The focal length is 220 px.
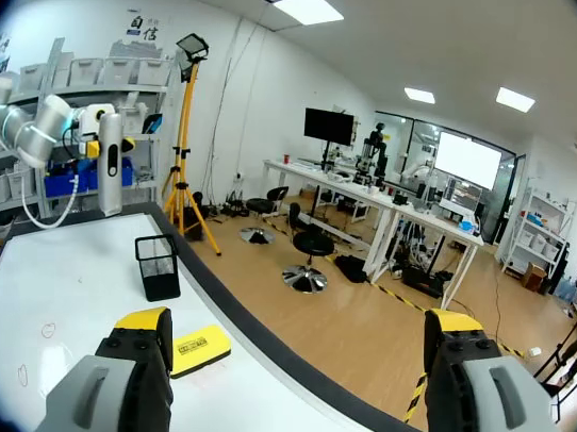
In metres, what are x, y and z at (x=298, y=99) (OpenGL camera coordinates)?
(0.148, 1.888, -3.293)

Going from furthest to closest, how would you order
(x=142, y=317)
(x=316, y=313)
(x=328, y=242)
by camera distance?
(x=328, y=242), (x=316, y=313), (x=142, y=317)

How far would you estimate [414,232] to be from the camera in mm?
2477

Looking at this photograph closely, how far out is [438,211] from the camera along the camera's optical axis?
1.751 metres

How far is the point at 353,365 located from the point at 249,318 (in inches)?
41.69

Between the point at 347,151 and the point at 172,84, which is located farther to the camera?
the point at 347,151

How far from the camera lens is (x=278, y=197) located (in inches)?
80.76

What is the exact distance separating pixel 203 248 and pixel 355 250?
1.629 meters

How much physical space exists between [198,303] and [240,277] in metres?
1.374

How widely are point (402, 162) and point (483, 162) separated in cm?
409.8

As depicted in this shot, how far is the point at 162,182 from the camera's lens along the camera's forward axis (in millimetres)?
2210

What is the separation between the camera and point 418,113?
4.460 metres

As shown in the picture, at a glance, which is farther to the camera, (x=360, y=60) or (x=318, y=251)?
(x=360, y=60)

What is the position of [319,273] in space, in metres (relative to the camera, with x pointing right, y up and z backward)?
(0.266, -0.496, -1.863)

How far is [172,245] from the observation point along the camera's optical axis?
35.2 cm

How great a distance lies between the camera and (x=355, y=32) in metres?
2.077

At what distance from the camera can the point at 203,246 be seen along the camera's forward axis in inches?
78.66

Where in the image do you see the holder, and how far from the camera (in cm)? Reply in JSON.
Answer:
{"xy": [157, 263], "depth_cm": 32.8}
